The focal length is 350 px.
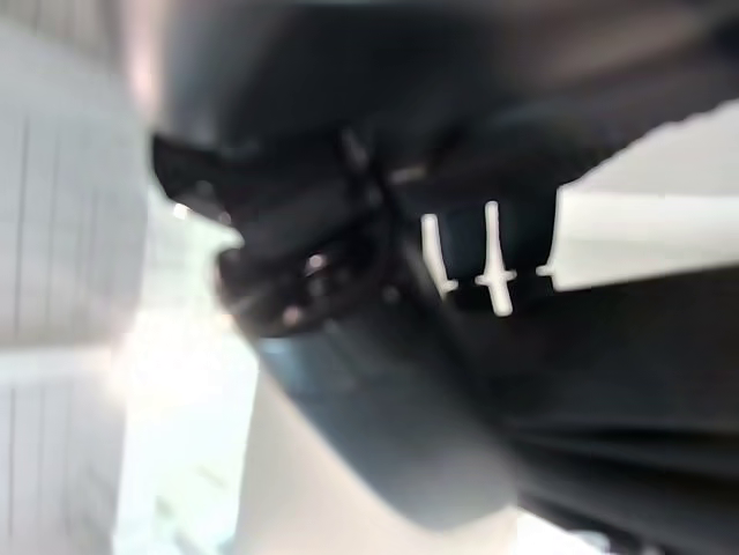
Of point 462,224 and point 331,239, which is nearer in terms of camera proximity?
point 331,239

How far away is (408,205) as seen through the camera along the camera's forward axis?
7.0cm

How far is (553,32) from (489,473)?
0.083 m

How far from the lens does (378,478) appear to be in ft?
0.257

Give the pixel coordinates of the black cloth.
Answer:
(628,393)

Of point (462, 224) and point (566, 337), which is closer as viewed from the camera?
point (566, 337)

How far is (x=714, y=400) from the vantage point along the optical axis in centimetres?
6.2

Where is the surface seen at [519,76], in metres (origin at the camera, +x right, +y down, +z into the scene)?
(0.022, -0.032, 0.052)

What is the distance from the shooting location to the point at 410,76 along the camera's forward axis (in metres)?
0.050

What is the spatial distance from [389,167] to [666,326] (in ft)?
0.207

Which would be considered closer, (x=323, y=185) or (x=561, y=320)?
(x=323, y=185)

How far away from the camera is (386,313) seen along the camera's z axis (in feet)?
0.202

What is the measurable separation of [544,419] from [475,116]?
6.5cm

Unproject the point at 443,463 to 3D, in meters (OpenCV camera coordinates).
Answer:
(0.017, 0.038, 0.077)

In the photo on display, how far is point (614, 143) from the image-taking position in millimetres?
66

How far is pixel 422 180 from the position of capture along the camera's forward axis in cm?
6.7

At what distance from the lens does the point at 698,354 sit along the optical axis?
64mm

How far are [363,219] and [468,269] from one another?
3.51 inches
